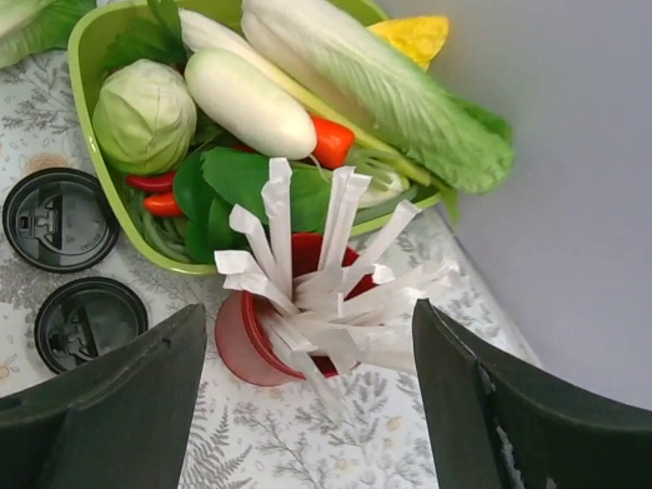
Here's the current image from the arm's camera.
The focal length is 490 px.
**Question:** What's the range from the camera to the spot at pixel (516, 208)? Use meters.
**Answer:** It's about 0.534 meters away.

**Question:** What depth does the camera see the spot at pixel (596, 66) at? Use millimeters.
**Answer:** 412 millimeters or so.

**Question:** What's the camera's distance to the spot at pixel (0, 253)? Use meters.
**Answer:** That's 0.425 meters.

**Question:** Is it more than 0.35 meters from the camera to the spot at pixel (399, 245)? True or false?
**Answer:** true

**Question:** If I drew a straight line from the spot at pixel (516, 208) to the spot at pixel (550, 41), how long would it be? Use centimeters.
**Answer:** They're about 17.1 centimeters apart.

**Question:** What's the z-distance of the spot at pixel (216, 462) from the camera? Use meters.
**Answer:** 0.435 meters or so.

